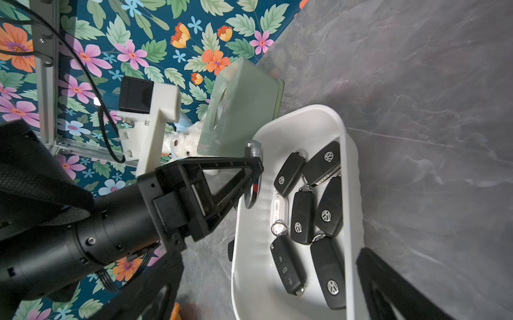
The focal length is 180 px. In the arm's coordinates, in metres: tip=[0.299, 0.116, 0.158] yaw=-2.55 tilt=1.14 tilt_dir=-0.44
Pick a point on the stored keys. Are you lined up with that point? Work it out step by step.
Stored keys: pixel (302, 219)
Where the gripper would land, going straight down: (341, 254)
Error right in the picture ~ -0.068 m
Error up in the picture ~ 0.036 m
Picture right, in the arm's axes = (cos(yaw), sin(yaw)) = (cos(-2.55), sin(-2.55)) = (-0.830, -0.558)
Picture up, in the arm's axes = (-sin(yaw), cos(yaw)) = (0.558, -0.830)
Move = error right * picture right + error up * picture up = -0.068 * (-0.830, -0.558) + 0.036 * (0.558, -0.830) = (0.077, 0.008) m
Goal = tip + move = (0.299, 0.116) + (0.077, 0.008) = (0.376, 0.124) m
Distance to move = sqrt(0.077**2 + 0.008**2) = 0.077 m
Lined up (within 0.02 m)? 0.077 >= 0.02, so no
